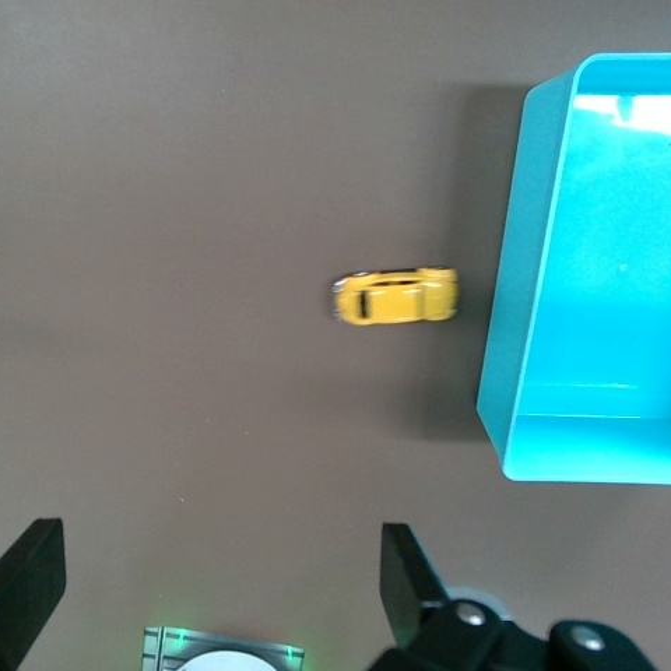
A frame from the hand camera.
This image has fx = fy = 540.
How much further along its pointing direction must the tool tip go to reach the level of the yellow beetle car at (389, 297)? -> That'd be 0.320 meters.
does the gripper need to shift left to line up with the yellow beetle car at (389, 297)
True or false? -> false
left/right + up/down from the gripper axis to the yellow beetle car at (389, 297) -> Move the gripper 0.125 meters to the right and 0.059 meters up.
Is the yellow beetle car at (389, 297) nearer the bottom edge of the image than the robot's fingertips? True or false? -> False.
